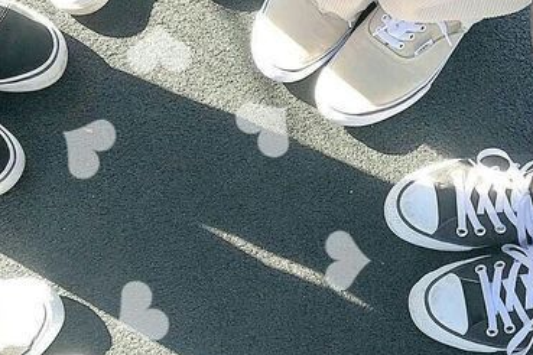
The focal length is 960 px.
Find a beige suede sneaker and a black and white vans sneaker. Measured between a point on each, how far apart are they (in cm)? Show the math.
Beige suede sneaker: pixel (384, 68), depth ~ 102.4 cm
Black and white vans sneaker: pixel (473, 205), depth ~ 102.1 cm
Offset across the image ~ 17.4 cm
Depth offset = 102.4 - 102.1 = 0.3 cm
Distance = sqrt(offset across the image**2 + depth offset**2) = sqrt(17.4**2 + 0.3**2) = 17.4 cm
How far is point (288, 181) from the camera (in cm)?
105.3
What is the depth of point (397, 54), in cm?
102.0
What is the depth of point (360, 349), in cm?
102.0
